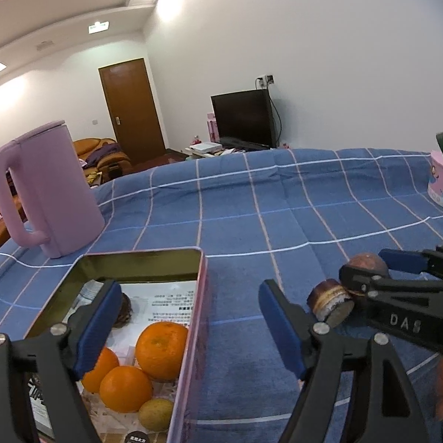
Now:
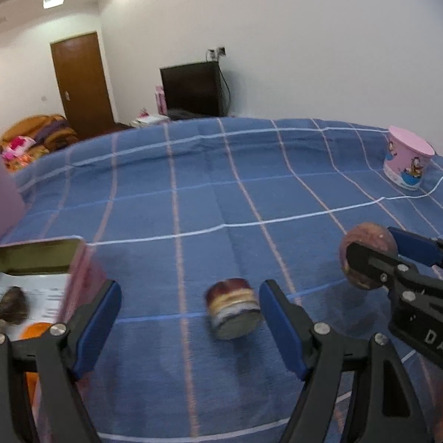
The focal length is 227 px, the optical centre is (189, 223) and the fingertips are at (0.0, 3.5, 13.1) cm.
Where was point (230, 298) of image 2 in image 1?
[333, 292]
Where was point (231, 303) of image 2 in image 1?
[336, 295]
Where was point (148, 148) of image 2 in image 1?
[230, 175]
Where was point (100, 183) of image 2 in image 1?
[185, 205]
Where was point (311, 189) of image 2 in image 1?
[371, 213]
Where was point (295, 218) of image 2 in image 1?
[362, 237]
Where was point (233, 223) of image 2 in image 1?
[315, 241]
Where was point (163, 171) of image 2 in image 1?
[244, 197]
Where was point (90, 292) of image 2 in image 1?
[208, 296]
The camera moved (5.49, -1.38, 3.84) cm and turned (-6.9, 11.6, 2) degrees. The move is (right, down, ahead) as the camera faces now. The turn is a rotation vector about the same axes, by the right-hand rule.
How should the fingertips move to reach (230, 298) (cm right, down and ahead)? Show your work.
In image 1: (333, 292)
Lens distortion: too large to triangulate
Depth by eye ≈ 13.4 cm
Right of the camera ≈ 2.6 cm
Down from the camera ≈ 4.6 cm
From the fingertips = (right, down, depth) - fingertips = (2.6, 4.6, 13.4) - (0.0, 3.5, 13.1) = (2.6, 1.1, 0.3) cm
Is that point where the fingertips would close? maybe
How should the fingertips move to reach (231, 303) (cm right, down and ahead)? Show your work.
In image 1: (336, 295)
Lens distortion: too large to triangulate
Depth by eye ≈ 13.2 cm
Right of the camera ≈ 2.6 cm
Down from the camera ≈ 4.9 cm
From the fingertips = (right, down, depth) - fingertips = (2.6, 4.9, 13.2) - (0.0, 3.5, 13.1) = (2.6, 1.4, 0.1) cm
Is that point where the fingertips would close? maybe
